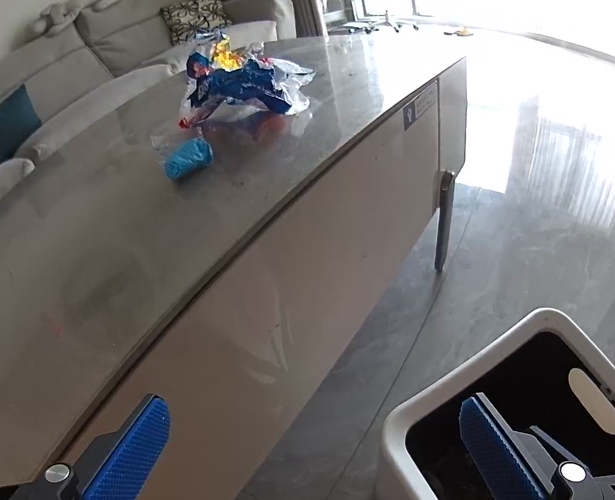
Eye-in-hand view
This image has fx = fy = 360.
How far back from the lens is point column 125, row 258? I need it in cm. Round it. around 23 centimetres
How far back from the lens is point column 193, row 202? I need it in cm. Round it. around 26 centimetres
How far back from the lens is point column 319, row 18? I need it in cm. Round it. around 195 centimetres
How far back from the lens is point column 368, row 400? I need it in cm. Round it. around 53 centimetres
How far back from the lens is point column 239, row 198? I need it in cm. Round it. around 25 centimetres
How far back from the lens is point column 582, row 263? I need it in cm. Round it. around 62 centimetres
